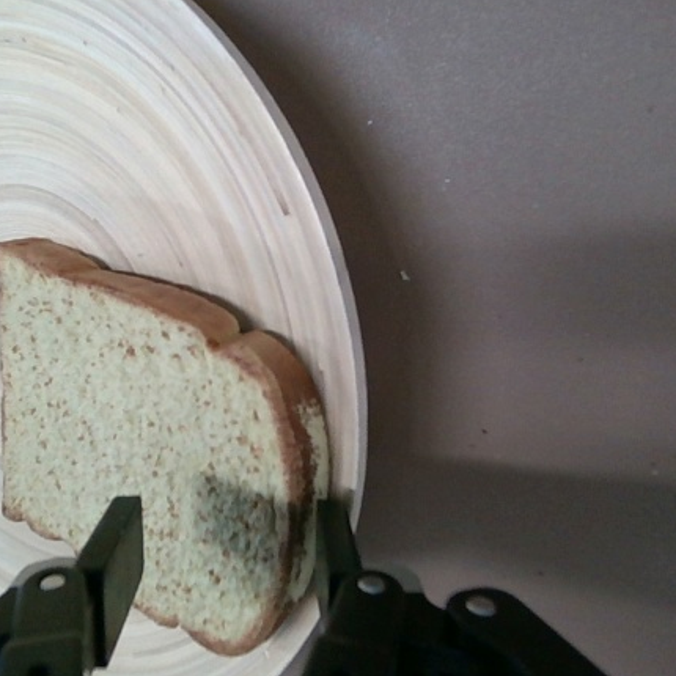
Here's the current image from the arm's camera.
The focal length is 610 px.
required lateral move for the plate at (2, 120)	left
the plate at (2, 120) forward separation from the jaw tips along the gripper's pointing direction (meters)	0.084
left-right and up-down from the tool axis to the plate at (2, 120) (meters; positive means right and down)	-0.092, -0.124
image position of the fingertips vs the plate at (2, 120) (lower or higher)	lower
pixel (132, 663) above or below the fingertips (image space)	below
